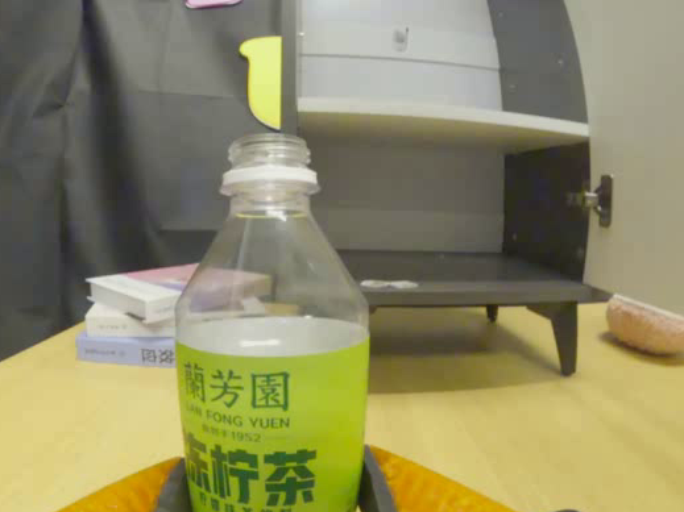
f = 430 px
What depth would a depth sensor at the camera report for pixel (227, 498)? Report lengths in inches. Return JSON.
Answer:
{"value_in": 3.8}
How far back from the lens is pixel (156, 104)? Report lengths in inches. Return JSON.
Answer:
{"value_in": 36.2}
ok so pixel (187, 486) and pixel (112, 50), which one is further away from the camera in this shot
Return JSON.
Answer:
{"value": "pixel (112, 50)"}
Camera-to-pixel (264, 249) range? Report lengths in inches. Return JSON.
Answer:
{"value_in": 4.4}
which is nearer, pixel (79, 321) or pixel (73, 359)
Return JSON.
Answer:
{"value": "pixel (73, 359)"}
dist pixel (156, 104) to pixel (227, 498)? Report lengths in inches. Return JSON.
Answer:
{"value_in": 41.7}
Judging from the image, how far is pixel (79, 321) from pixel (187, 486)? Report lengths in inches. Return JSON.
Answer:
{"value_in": 41.1}
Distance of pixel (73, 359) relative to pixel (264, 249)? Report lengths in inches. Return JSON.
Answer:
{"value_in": 19.8}
